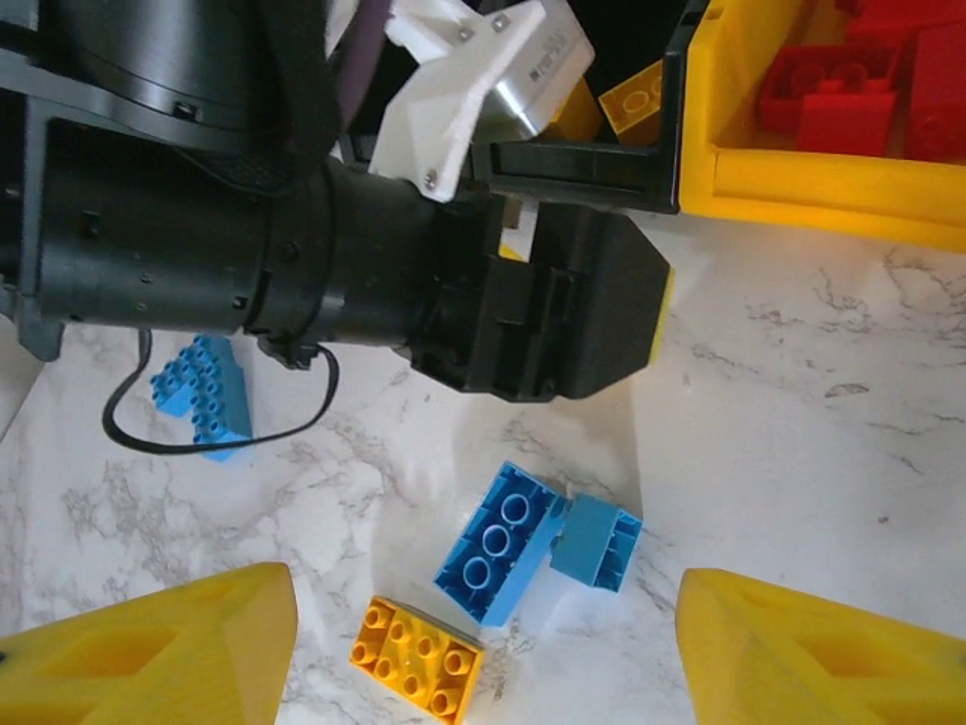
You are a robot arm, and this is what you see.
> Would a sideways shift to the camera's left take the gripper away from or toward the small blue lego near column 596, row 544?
away from
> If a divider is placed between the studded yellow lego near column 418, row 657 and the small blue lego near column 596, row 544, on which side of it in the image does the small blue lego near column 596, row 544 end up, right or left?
right
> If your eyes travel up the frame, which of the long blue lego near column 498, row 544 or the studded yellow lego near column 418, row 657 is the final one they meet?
the long blue lego
